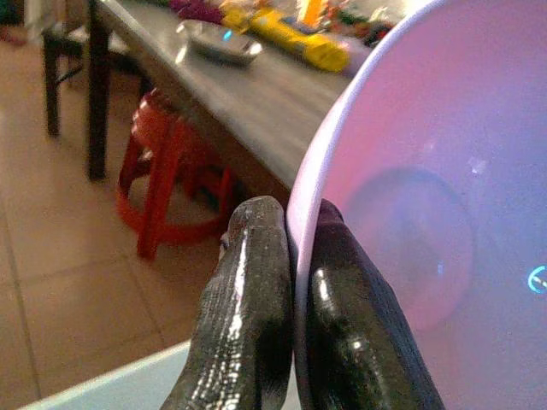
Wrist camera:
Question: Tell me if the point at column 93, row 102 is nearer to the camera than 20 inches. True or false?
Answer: False.

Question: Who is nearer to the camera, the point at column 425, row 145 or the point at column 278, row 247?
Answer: The point at column 278, row 247, by the look of it.

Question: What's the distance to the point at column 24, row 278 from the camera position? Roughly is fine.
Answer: About 38 inches.

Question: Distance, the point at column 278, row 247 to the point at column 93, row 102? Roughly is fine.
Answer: About 51 inches apart.

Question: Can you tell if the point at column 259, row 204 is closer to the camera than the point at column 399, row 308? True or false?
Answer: False.

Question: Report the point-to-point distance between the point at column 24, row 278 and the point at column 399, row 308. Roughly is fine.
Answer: Somewhere around 46 inches.

